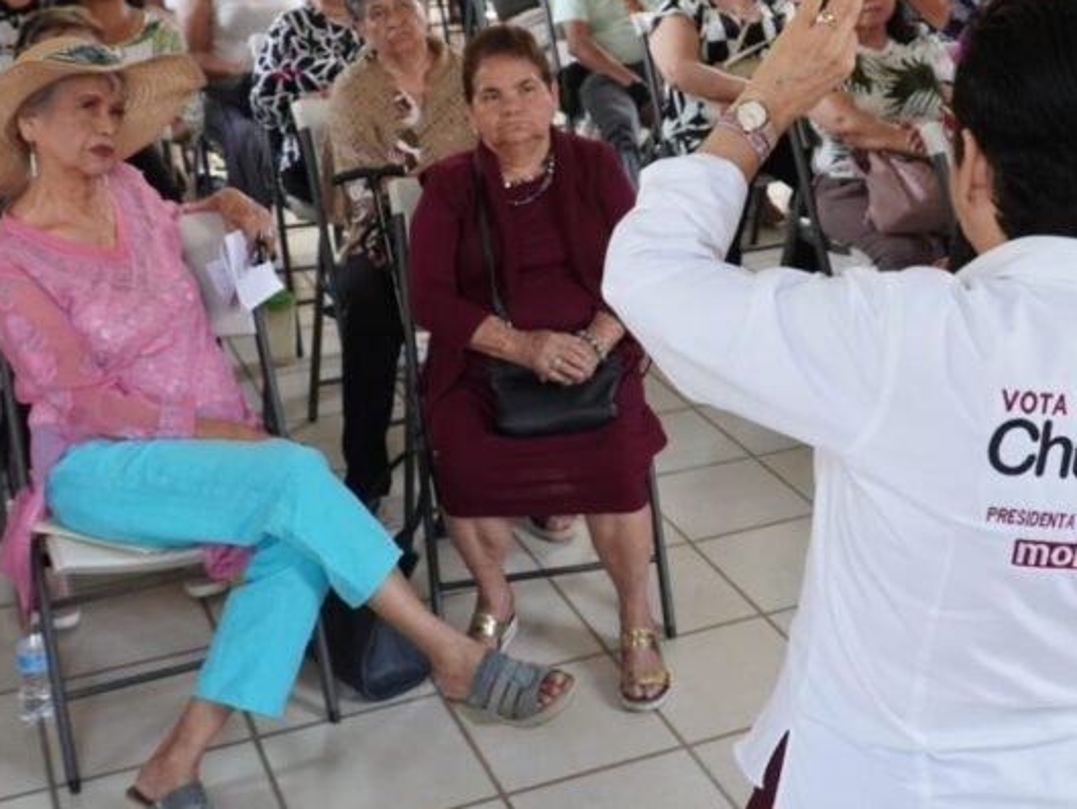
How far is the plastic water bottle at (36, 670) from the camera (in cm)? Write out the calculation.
Edges: (28, 630), (38, 722)
Physical span ≈ 15.9 cm
Span in the image = √((38 - 28)² + (722 - 630)²) = 93 px
Focal length ≈ 1560 px
Depth = focal length · physical span / span in the image = 1560 · 15.9 / 93 = 266.7 cm
